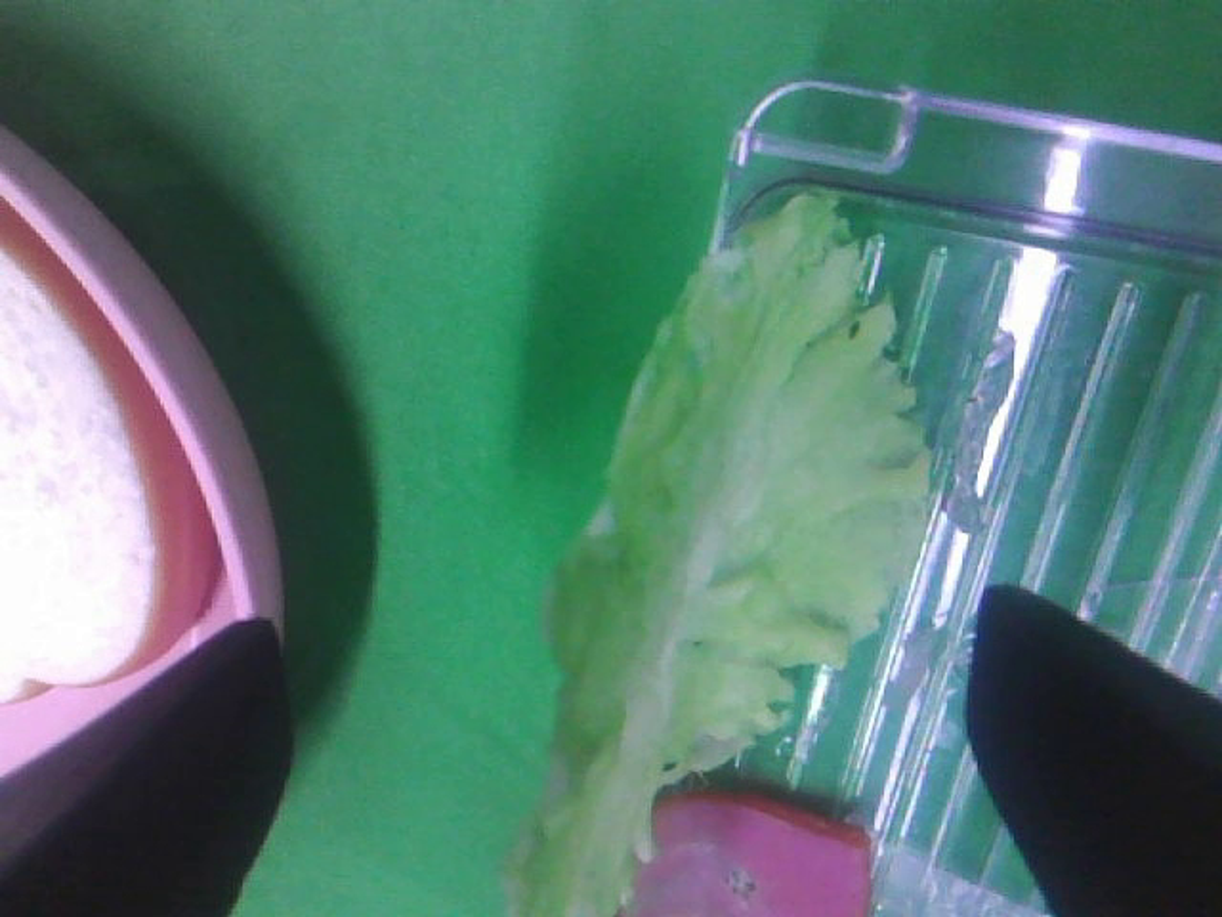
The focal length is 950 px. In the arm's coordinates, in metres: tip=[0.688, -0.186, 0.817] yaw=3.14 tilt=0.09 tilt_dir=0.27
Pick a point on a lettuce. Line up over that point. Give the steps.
Lettuce: pixel (749, 543)
Where the gripper would land: (612, 673)
Error right in the picture: about 0.021 m
Error up in the picture: about -0.008 m, ignoring height (the point only appears above the landing spot because of the viewpoint)
Picture right, in the arm's axes = (cos(yaw), sin(yaw)) = (cos(3.14), sin(3.14)) = (-1.000, 0.002)
Picture up, in the arm's axes = (-sin(yaw), cos(yaw)) = (-0.002, -1.000)
Move = error right * picture right + error up * picture up = 0.021 * (-1.000, 0.002) + (-0.008) * (-0.002, -1.000) = (-0.021, 0.008) m
Goal = tip + move = (0.688, -0.186) + (-0.021, 0.008) = (0.667, -0.178) m
Distance to move = sqrt((-0.021)^2 + 0.008^2) = 0.022 m
Lined up to begin with (within 0.02 m)? 0.022 >= 0.02, so no
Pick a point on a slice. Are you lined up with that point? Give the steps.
Slice: pixel (107, 543)
Where the gripper would land: (612, 673)
Error right in the picture: about -0.094 m
Error up in the picture: about -0.011 m, ignoring height (the point only appears above the landing spot because of the viewpoint)
Picture right, in the arm's axes = (cos(yaw), sin(yaw)) = (cos(3.14), sin(3.14)) = (-1.000, 0.002)
Picture up, in the arm's axes = (-sin(yaw), cos(yaw)) = (-0.002, -1.000)
Move = error right * picture right + error up * picture up = -0.094 * (-1.000, 0.002) + (-0.011) * (-0.002, -1.000) = (0.094, 0.011) m
Goal = tip + move = (0.688, -0.186) + (0.094, 0.011) = (0.782, -0.175) m
Distance to move = sqrt(0.094^2 + 0.011^2) = 0.095 m
Lined up (within 0.02 m)? 0.095 >= 0.02, so no
